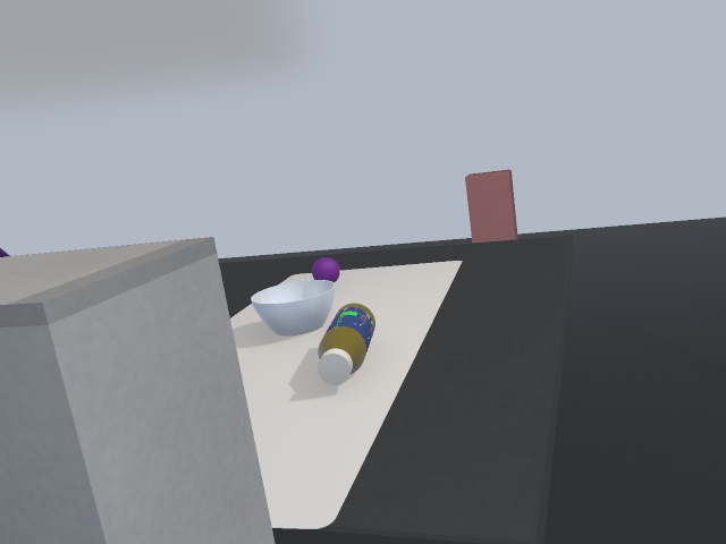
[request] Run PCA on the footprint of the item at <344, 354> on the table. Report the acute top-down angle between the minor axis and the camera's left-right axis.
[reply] 9°
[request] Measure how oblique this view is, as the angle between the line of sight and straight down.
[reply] 77°
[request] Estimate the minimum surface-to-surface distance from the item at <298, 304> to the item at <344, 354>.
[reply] 2.0 inches
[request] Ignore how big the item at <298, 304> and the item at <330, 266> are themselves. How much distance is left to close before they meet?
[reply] 5.3 inches
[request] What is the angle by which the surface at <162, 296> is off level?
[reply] 90°
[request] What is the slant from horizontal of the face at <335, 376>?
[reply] 90°
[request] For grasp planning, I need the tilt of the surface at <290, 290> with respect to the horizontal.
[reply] 75°
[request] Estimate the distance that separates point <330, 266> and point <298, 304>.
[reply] 9.4 inches
